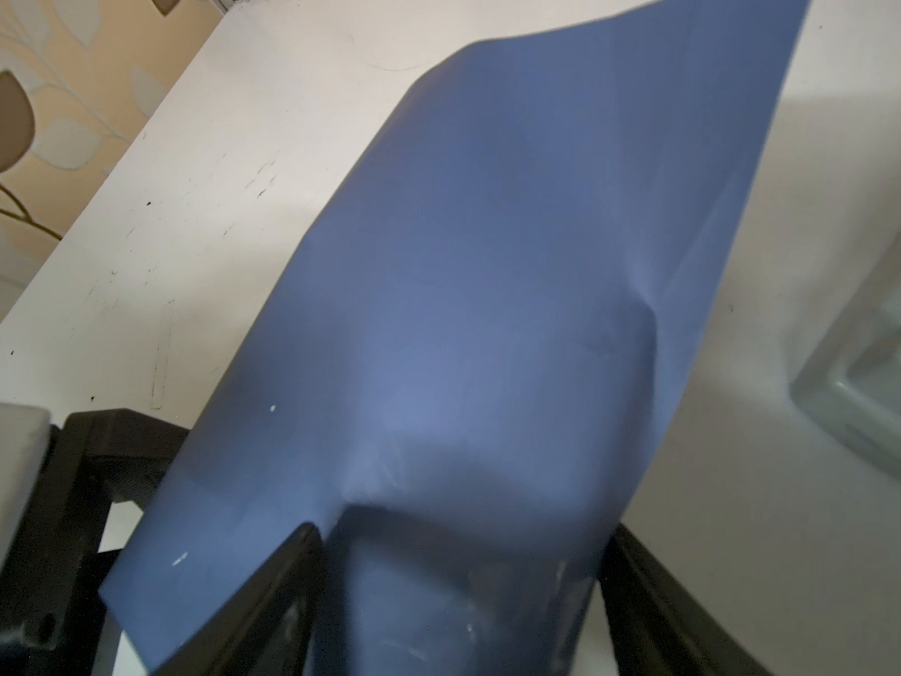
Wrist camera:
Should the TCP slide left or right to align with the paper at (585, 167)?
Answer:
right
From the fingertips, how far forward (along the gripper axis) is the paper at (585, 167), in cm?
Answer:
4.2 centimeters
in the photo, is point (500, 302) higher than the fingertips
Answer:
yes
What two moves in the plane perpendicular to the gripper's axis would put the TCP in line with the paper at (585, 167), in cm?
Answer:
right 3.3 centimeters, then up 7.8 centimeters
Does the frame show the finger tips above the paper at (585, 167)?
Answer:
no
